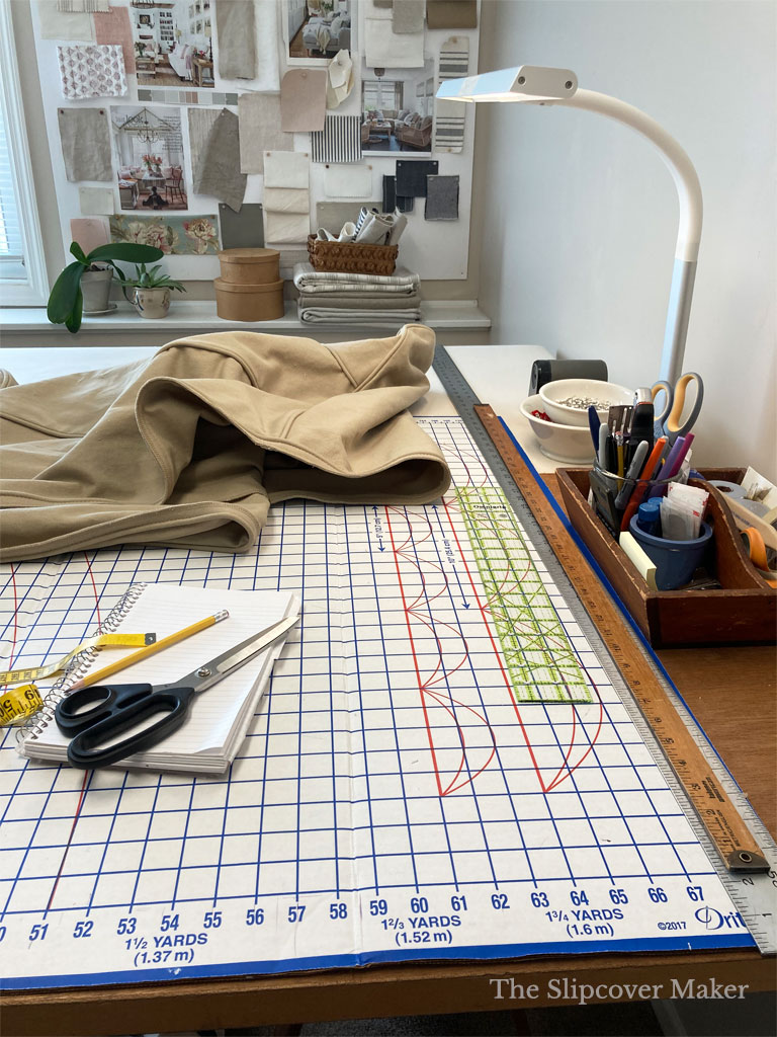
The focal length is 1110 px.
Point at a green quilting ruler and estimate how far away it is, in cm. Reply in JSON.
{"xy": [520, 604], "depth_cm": 107.3}
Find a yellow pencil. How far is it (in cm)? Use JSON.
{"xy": [149, 650], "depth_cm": 97.0}
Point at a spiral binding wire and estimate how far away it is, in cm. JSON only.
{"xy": [77, 667], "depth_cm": 94.8}
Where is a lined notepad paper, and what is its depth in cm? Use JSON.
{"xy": [178, 660], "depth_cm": 96.2}
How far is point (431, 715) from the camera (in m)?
0.92
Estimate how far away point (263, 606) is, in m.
1.04
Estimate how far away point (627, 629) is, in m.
1.04
